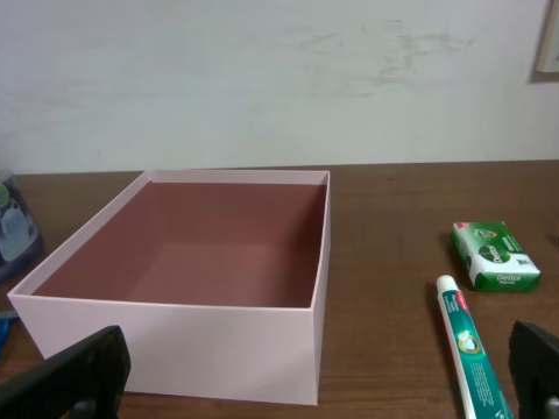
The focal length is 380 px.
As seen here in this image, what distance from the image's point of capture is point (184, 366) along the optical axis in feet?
0.829

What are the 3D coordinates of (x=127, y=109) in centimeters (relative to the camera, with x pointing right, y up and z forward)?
(-23.7, 15.6, 61.0)

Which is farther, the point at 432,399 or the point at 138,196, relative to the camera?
the point at 138,196

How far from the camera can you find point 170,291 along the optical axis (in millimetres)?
378

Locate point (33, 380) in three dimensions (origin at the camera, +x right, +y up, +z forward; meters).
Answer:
(-0.044, -0.030, 0.071)

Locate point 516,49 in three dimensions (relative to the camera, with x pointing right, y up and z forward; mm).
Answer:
(343, 232, 517)

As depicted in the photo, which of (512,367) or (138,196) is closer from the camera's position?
(512,367)

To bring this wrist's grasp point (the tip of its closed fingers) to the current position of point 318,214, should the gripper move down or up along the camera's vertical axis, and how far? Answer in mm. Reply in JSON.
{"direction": "up", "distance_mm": 29}

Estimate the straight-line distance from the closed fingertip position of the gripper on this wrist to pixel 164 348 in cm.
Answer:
17.9

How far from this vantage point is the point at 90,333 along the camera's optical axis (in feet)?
0.818

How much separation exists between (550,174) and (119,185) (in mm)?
670

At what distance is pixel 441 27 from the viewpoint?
511 mm

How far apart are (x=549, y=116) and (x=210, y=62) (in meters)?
0.531

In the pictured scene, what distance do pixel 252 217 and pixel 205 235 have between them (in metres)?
0.064

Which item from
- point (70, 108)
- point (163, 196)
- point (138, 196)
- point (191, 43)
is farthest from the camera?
point (70, 108)

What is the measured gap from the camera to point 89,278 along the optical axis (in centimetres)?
31.6

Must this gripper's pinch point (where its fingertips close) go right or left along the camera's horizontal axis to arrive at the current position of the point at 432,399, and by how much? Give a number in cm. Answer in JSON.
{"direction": "right", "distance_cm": 9.9}

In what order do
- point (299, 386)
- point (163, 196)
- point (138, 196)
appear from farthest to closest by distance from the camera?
point (163, 196)
point (138, 196)
point (299, 386)

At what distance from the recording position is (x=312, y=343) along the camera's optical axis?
22.2 cm

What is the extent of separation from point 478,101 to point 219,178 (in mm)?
424

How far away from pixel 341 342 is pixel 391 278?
0.096 m

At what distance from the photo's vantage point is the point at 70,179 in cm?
64.7

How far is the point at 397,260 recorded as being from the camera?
0.392m

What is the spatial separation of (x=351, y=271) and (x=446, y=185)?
0.251 m

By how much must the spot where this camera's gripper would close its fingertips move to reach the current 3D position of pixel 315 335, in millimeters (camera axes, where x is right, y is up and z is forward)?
(14, -41, 129)

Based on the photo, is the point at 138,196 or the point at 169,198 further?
the point at 169,198

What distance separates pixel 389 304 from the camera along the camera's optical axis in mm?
337
